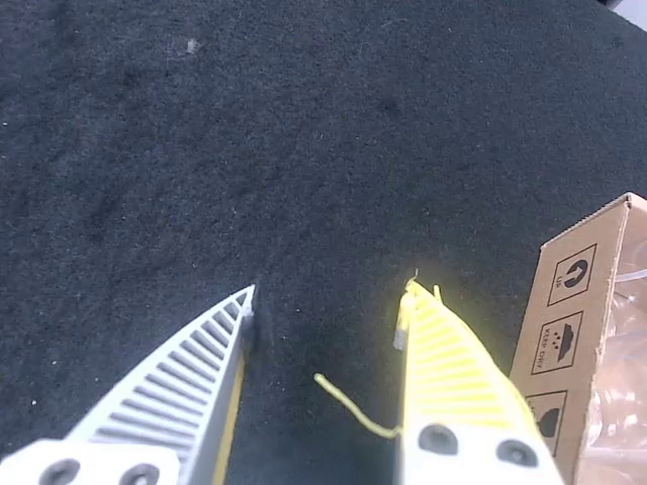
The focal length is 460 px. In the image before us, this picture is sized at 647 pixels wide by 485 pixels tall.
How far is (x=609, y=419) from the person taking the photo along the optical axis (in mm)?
192

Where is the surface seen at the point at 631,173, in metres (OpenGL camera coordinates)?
(0.187, 0.037, -0.270)

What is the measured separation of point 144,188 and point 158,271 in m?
0.04

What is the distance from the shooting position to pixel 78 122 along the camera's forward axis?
0.20 meters

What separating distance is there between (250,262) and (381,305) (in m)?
0.06

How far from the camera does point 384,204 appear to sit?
0.722 feet

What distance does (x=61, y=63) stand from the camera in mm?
213

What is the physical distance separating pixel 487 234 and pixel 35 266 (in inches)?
7.79

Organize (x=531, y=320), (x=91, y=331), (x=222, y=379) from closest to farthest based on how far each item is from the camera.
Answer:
(x=222, y=379)
(x=91, y=331)
(x=531, y=320)

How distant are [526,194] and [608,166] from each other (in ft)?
0.22

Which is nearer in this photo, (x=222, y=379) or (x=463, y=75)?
(x=222, y=379)

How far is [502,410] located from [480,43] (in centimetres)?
26.2

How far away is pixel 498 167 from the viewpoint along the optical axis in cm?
24.6

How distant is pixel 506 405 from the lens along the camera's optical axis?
8.7 cm

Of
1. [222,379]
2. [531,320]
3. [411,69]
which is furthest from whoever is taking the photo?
[411,69]

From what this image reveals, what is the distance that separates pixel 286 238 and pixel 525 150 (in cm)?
14.9

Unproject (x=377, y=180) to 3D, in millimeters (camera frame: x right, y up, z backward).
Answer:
(32, 28, -225)

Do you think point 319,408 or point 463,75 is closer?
point 319,408

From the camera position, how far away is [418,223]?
22.0 cm

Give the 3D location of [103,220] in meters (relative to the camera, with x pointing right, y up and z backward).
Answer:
(-0.085, 0.006, -0.187)

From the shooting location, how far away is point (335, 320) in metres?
0.19

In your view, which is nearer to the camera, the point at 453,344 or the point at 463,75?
the point at 453,344

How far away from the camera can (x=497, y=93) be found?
0.889ft
